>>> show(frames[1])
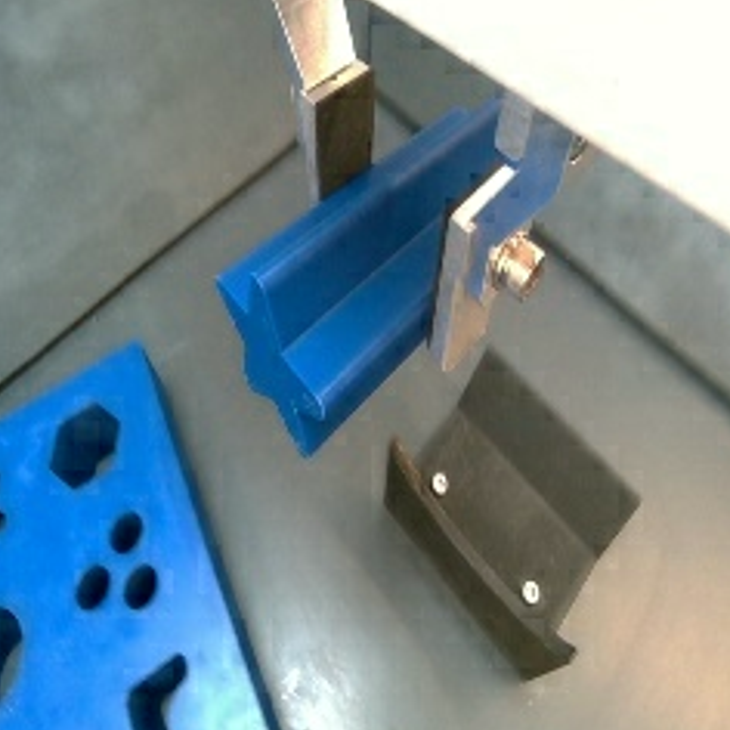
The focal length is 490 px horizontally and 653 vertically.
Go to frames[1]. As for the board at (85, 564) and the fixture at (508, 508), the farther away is the fixture.
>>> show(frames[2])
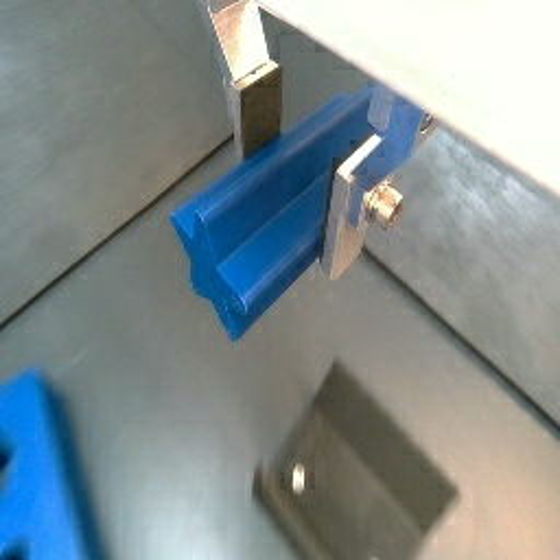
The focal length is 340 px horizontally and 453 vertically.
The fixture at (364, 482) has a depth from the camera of 28.3 centimetres.
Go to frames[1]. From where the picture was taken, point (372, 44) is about 49.2 centimetres away.
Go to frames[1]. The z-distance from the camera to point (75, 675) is 24.4 centimetres.
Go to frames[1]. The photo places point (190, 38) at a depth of 40.5 centimetres.
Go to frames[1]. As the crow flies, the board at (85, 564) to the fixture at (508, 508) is 25.9 centimetres.
